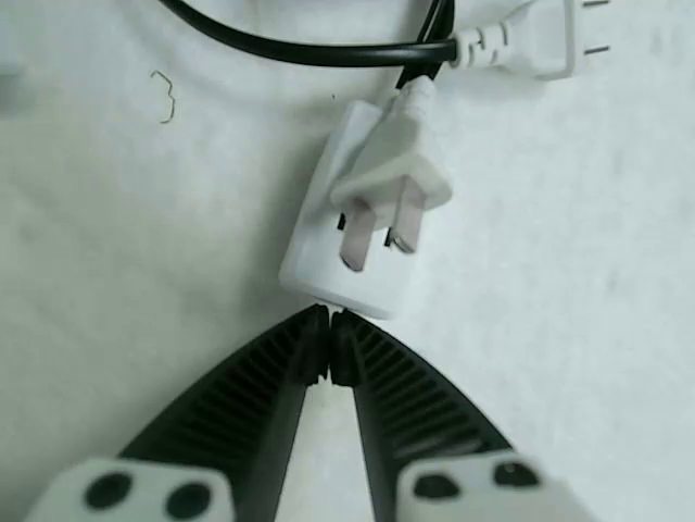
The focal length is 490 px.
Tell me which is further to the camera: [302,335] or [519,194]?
[519,194]

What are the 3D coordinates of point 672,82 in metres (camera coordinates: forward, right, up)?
(0.158, 0.101, 0.058)

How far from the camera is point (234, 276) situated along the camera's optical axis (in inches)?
5.33

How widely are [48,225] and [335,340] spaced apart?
81 millimetres

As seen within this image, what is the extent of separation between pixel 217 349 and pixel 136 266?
0.031 m

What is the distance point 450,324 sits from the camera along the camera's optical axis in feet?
0.471

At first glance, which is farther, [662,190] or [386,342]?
[662,190]

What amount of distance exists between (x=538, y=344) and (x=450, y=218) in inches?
1.82

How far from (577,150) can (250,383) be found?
0.119 m

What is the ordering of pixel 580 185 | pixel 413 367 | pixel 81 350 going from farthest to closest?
pixel 580 185 > pixel 81 350 > pixel 413 367

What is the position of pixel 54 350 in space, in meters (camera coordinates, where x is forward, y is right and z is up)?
(0.128, -0.079, -0.023)

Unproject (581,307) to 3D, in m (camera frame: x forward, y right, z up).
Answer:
(0.150, 0.067, -0.014)

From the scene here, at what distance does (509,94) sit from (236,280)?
9.8 centimetres

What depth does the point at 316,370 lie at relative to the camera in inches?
4.81

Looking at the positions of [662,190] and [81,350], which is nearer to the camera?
[81,350]

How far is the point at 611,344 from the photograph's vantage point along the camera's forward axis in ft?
0.494

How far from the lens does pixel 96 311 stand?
0.130 metres

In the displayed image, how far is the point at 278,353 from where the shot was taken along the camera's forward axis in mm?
112

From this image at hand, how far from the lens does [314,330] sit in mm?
121

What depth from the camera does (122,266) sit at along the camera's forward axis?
131mm

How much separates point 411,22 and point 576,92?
5.6 centimetres

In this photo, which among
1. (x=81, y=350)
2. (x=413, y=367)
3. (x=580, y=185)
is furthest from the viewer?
(x=580, y=185)

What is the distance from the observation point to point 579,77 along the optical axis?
153 mm
